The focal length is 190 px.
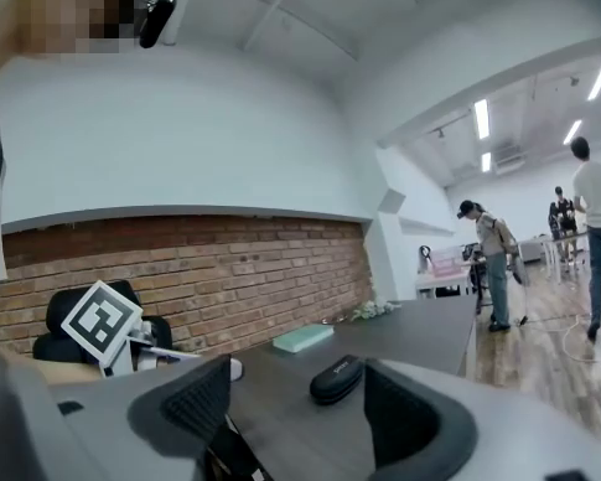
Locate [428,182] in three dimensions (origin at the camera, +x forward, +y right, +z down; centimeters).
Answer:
(391.3, 298.2, -141.8)

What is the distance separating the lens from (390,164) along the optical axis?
5.672ft

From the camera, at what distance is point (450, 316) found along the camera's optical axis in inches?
25.19

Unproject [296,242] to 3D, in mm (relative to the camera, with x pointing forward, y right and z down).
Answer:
(1169, -23, 11)

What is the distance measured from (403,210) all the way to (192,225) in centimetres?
225.0

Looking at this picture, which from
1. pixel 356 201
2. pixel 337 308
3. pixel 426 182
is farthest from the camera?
pixel 426 182

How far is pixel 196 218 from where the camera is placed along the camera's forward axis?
0.837m

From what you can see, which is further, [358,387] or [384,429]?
[358,387]

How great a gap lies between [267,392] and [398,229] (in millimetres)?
1773

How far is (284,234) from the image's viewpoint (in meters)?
1.130

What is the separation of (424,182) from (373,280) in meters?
3.328

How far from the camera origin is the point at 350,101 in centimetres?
183.0

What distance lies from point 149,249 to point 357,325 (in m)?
1.030

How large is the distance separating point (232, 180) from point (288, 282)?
24.37 inches

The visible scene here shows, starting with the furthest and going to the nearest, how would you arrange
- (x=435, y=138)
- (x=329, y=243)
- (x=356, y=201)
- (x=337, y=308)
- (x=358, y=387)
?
(x=435, y=138), (x=356, y=201), (x=329, y=243), (x=337, y=308), (x=358, y=387)

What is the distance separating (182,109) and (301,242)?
103.7 centimetres

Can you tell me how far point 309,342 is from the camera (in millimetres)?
704

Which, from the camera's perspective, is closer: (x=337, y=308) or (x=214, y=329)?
(x=214, y=329)

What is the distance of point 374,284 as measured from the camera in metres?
1.564

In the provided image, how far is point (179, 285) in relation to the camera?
704 mm

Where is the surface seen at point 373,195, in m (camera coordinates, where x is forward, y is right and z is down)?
(1.577, 0.634, -0.402)

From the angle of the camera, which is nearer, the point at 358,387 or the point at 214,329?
the point at 358,387

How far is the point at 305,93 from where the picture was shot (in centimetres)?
162.5
